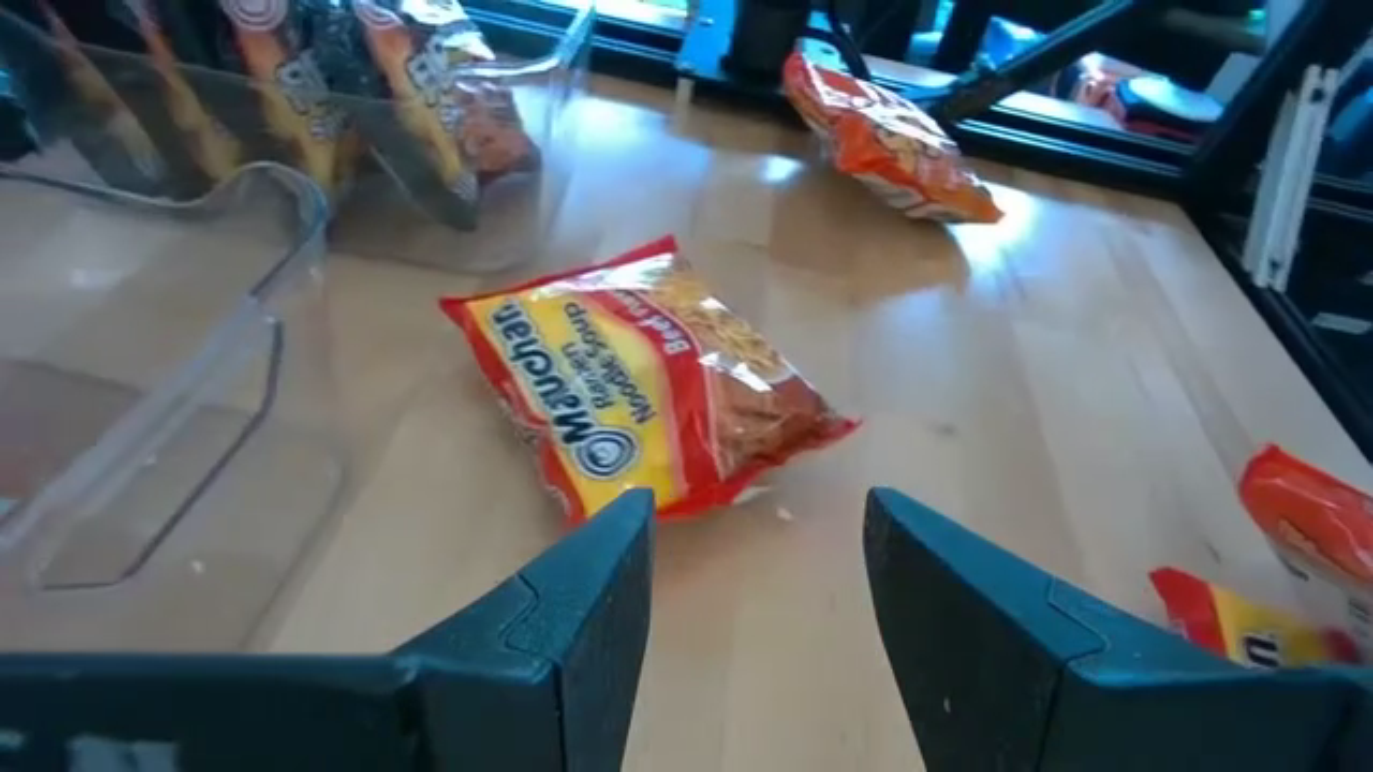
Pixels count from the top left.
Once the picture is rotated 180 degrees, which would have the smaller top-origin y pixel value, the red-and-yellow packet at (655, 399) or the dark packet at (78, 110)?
the red-and-yellow packet
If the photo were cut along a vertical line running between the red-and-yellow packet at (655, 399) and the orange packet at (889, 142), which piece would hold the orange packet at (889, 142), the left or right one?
right
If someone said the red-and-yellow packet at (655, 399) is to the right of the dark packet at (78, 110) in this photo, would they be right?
yes
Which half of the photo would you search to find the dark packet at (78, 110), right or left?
left
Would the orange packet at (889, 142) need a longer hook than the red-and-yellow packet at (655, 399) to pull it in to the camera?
yes
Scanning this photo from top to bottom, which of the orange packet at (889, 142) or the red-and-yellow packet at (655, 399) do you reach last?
the red-and-yellow packet
